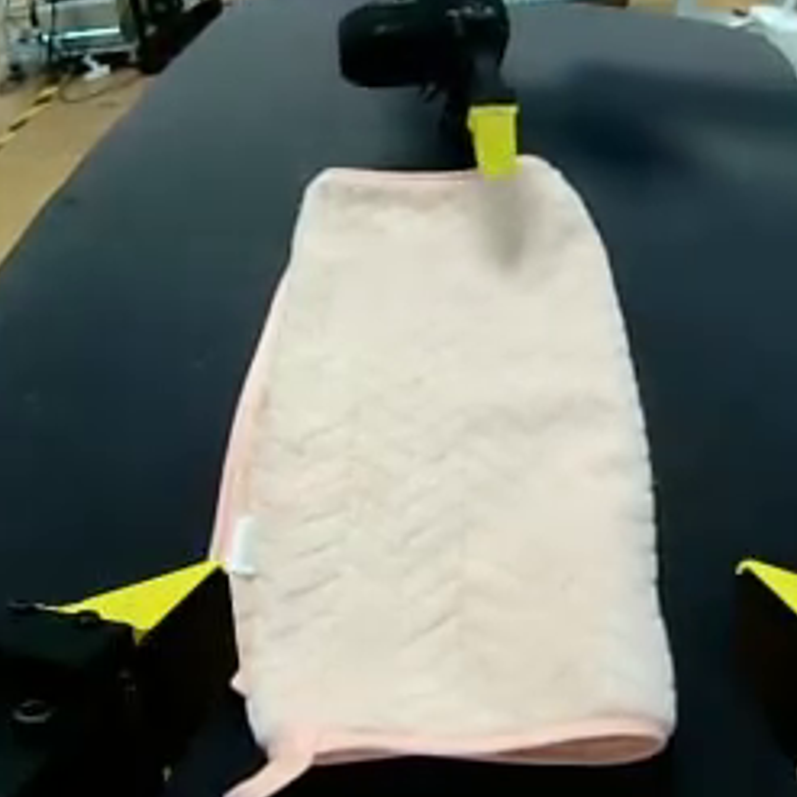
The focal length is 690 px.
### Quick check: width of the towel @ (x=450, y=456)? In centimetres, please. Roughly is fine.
Somewhere near 20 centimetres.

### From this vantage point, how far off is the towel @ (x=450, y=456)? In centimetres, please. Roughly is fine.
30 centimetres from the camera.

